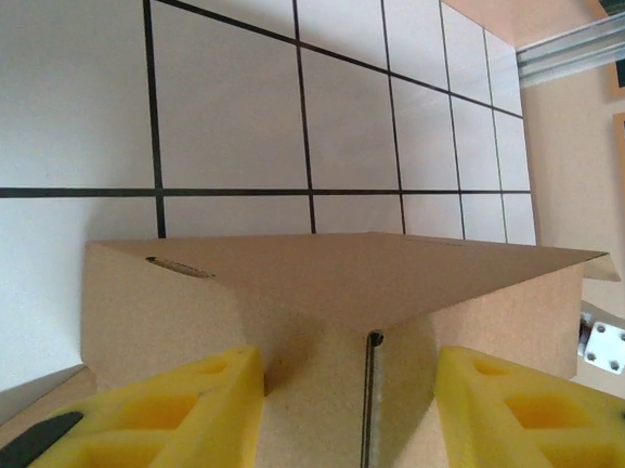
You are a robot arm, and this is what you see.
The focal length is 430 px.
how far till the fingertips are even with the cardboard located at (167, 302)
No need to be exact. 0.03 m
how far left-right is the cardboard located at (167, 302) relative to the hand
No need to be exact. Left by 0.05 m
